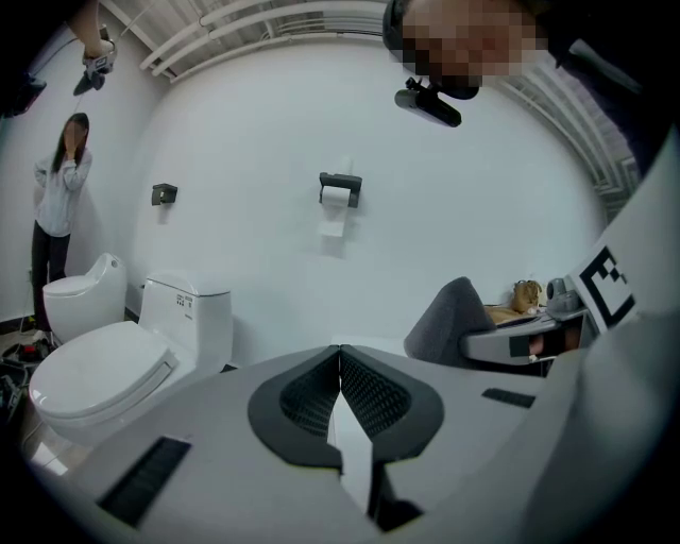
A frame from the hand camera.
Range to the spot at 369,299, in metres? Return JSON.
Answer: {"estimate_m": 0.691}
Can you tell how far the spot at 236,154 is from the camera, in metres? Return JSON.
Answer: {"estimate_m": 0.657}
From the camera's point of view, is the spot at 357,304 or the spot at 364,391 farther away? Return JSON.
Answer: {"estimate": "spot at 357,304"}
